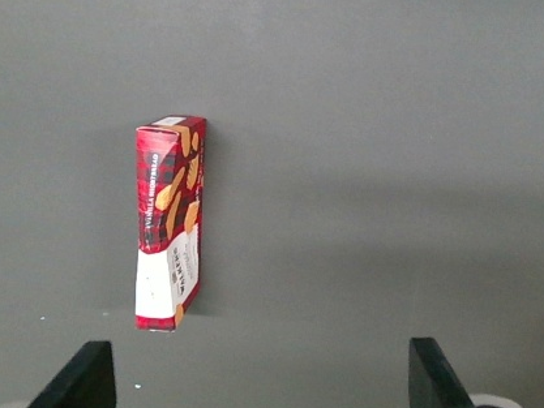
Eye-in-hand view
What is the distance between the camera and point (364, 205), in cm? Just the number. 55.5
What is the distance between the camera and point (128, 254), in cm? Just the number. 59.0
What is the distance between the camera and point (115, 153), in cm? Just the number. 54.9
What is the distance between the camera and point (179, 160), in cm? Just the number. 45.9
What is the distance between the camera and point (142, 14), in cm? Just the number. 50.7
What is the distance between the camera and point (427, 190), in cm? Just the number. 54.7
